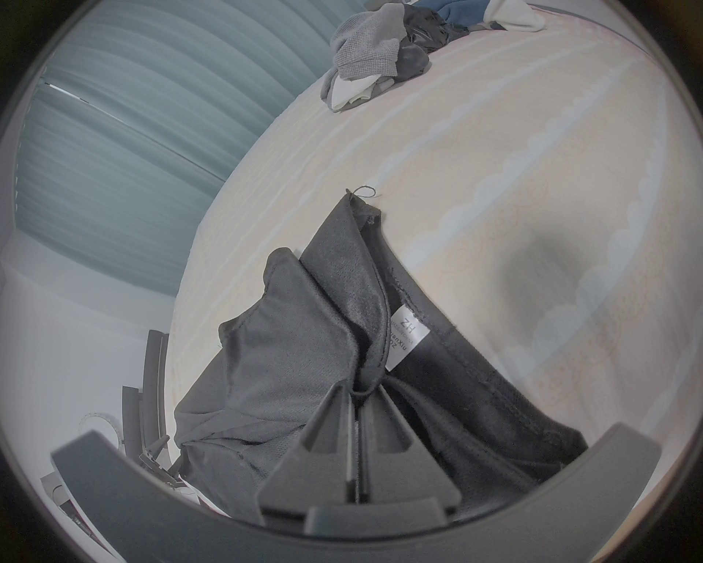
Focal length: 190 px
Let me know the depth of the point at x=400, y=162. Tell me briefly.
Answer:
Roughly 13.6 centimeters.
Which lies at a shorter distance from the camera: the point at x=421, y=392 or the point at x=368, y=265? Answer in a sentence.
Answer:
The point at x=421, y=392 is in front.
Depth estimate for the point at x=508, y=158, please. Answer in a sentence.
Answer:
The depth is 8.5 centimeters.
distance from camera to the point at x=324, y=387? Answer in a sentence.
Answer:
It's about 10.2 centimeters away.
What's the range from the camera to the point at x=476, y=411? Tell me briefly.
Answer:
Approximately 6.3 centimeters.
does the camera sit more than 30 centimeters from the point at x=395, y=159
Answer:
no
